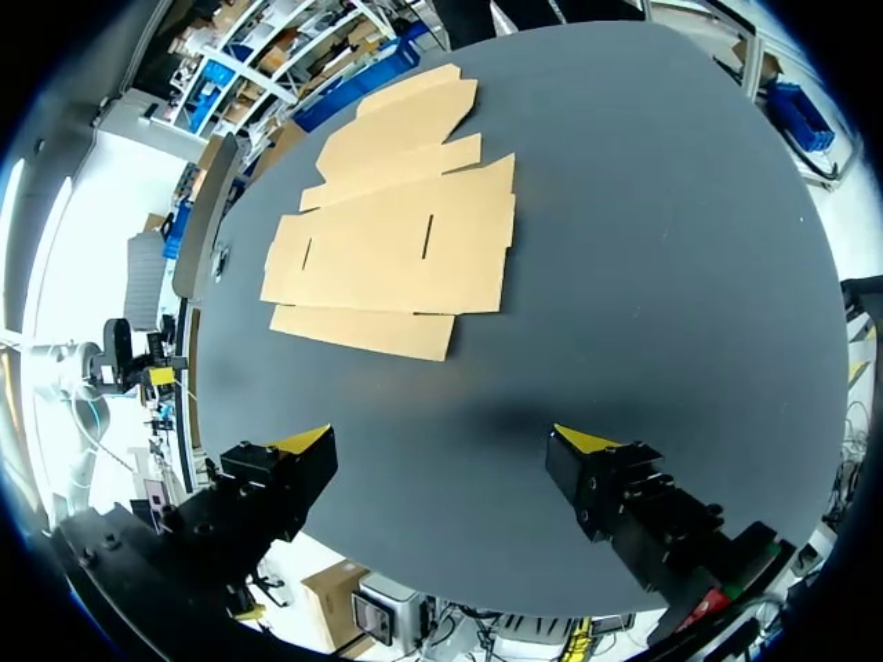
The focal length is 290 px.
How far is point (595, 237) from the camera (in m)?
0.184
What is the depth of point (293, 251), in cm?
36.7
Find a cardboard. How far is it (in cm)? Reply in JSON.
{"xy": [418, 337], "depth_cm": 24.0}
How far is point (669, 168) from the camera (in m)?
0.155
